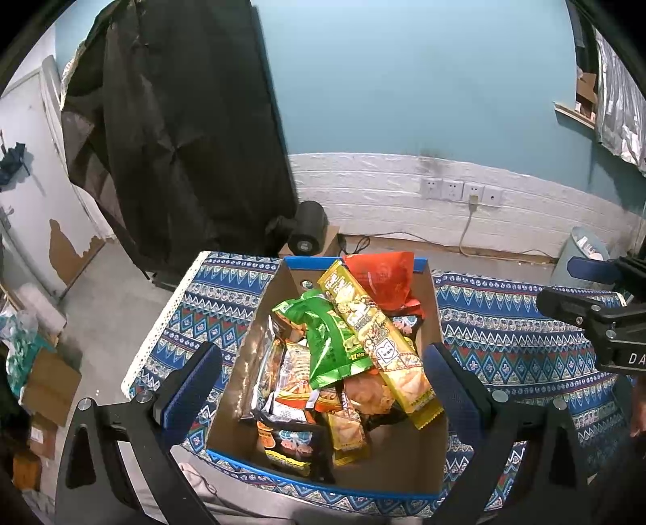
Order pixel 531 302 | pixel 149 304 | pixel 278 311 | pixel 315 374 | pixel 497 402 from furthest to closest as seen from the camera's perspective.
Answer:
pixel 149 304 → pixel 531 302 → pixel 278 311 → pixel 315 374 → pixel 497 402

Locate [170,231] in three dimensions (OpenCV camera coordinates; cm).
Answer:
(-41.4, -11.2, 58.3)

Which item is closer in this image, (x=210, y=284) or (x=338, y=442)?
(x=338, y=442)

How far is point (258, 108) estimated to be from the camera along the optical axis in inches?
25.37

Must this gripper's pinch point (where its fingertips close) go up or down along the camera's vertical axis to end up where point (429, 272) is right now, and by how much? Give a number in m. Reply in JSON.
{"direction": "up", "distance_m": 0.035}

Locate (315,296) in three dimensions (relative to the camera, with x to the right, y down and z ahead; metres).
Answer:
(-0.007, 0.030, 0.312)

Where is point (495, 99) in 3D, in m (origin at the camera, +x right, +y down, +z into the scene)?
(0.562, -0.557, 0.502)

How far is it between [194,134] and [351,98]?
1.709 feet

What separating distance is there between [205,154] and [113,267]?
5.116ft

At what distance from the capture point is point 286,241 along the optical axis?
0.920m

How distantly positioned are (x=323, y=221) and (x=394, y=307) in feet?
2.377

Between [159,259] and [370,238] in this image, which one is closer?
[159,259]

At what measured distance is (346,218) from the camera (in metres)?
1.041

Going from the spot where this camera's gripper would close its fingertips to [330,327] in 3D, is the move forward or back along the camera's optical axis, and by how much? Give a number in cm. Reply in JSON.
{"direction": "forward", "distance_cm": 12.8}

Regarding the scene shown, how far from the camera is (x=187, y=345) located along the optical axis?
41.9cm

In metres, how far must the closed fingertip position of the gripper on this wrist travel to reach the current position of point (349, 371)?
0.146

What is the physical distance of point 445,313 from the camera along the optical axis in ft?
1.211

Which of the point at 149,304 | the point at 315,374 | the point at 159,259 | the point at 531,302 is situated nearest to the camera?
the point at 315,374

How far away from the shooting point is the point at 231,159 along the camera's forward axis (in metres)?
0.591

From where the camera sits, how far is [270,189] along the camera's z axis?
32.15 inches

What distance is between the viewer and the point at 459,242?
951 millimetres

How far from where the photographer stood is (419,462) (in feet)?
0.706

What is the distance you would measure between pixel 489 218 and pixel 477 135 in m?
0.350

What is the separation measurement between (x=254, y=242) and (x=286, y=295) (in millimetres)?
445

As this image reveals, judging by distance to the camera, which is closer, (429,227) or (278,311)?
(278,311)

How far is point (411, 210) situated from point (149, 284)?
138.1 centimetres

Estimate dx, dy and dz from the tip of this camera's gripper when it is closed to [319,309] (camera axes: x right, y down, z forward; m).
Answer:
(-0.002, 0.007, 0.147)
